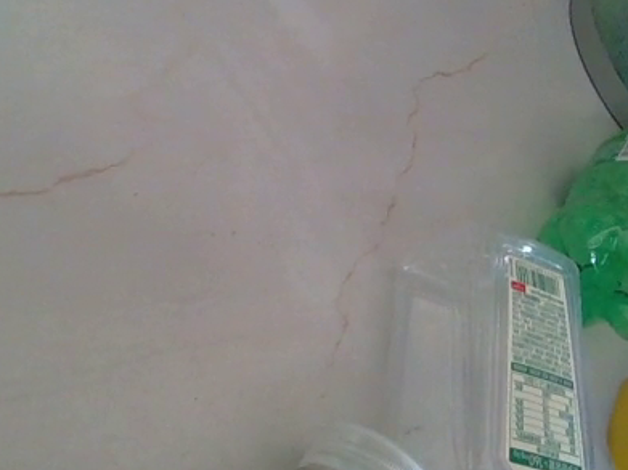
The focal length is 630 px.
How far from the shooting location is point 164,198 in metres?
0.238

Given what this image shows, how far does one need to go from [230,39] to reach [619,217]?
19.0 centimetres

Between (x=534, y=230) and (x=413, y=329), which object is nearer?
(x=413, y=329)

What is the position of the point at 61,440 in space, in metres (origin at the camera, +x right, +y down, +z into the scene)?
(-0.077, 0.062, 0.194)

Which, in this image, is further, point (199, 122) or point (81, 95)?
point (199, 122)

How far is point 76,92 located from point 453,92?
0.652 ft

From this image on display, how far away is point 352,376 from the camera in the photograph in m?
0.249

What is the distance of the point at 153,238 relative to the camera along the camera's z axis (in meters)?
0.231

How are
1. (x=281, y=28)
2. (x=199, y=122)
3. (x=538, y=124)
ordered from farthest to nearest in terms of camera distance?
1. (x=538, y=124)
2. (x=281, y=28)
3. (x=199, y=122)

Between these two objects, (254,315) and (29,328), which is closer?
(29,328)

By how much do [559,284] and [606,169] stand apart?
4.15 inches

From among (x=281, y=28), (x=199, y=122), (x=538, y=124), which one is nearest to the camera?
(x=199, y=122)

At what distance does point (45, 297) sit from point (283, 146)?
117 mm

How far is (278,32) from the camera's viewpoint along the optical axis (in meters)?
0.298

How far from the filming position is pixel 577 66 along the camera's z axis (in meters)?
0.409

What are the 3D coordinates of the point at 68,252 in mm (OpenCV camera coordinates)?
(-85, 6, 214)

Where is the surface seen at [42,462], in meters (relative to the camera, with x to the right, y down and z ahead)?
(-0.081, 0.068, 0.189)

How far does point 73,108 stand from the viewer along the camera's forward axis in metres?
0.234

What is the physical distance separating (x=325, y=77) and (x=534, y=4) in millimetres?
197

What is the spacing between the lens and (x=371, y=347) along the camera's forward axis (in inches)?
10.16

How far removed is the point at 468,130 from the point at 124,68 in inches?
7.09

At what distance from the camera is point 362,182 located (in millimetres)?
288

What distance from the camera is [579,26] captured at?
0.415 m
